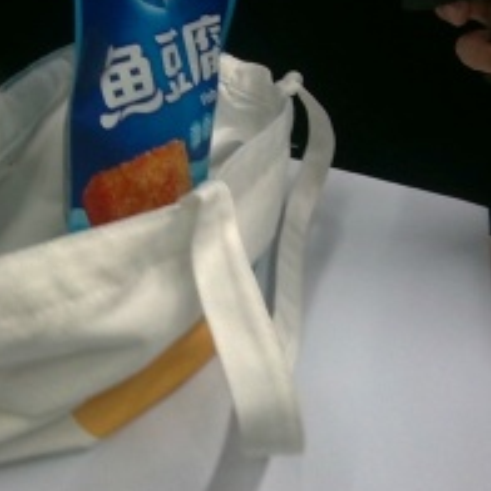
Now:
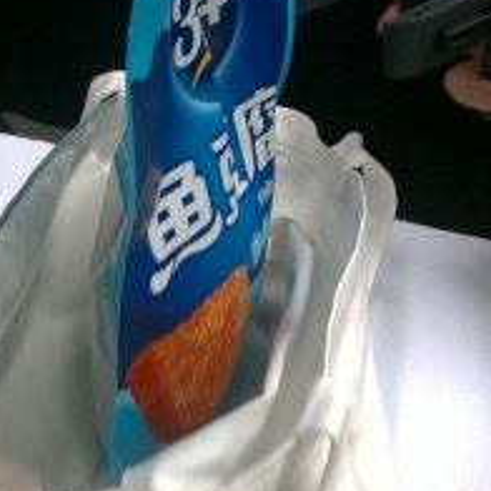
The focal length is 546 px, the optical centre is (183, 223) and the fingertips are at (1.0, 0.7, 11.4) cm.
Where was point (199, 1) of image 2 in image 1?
out of view
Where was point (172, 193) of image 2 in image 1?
[122, 63]
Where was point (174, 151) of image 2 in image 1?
[123, 33]
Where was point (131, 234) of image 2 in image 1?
[82, 78]
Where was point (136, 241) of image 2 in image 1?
[89, 86]
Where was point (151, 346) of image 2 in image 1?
[101, 174]
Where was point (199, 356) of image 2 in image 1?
[141, 201]
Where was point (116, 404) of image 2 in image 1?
[73, 218]
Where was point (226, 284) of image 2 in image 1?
[165, 147]
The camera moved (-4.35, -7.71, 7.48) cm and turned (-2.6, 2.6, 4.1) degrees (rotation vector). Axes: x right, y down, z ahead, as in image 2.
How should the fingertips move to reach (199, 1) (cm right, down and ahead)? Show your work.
Match in image 1: out of view, so can't triangulate
Depth by eye: about 17.2 cm
Right of the camera = (x - centre x) * depth / focal length = (199 - 183) * 17.2 / 546 = 0.5 cm
Down from the camera = (y - centre y) * depth / focal length = (1 - 223) * 17.2 / 546 = -7.0 cm
From the fingertips = (right, down, depth) - fingertips = (0.5, -7.0, 17.2) - (1.0, 0.7, 11.4) = (-0.5, -7.7, 5.8) cm
Between the fingers? no
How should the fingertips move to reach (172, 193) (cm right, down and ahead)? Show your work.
Match in image 1: (122, 63)
Lens distortion: small
Without the rotation = (122, 63) rotated by (2.6, -2.6, -4.1) degrees = (83, 40)
Parallax in y = 40 - 193 = -153 px
Pixels from centre = 40 - 223 = -183 px
Depth = (focal length * move down - pixels from centre * move ahead) / parallax = (546 * (-7.71) - (-183) * 7.48) / (-153) = (-4209.66 - (-1368.84)) / (-153) = -2840.82 / (-153) = 18.6 cm
Right of the camera = (x - centre x) * depth / focal length = (172 - 183) * 18.6 / 546 = -0.4 cm
Down from the camera = (y - centre y) * depth / focal length = (193 - 223) * 18.6 / 546 = -1.0 cm
From the fingertips = (right, down, depth) - fingertips = (-0.4, -1.0, 18.6) - (1.0, 0.7, 11.4) = (-1.4, -1.7, 7.2) cm
Between the fingers? no
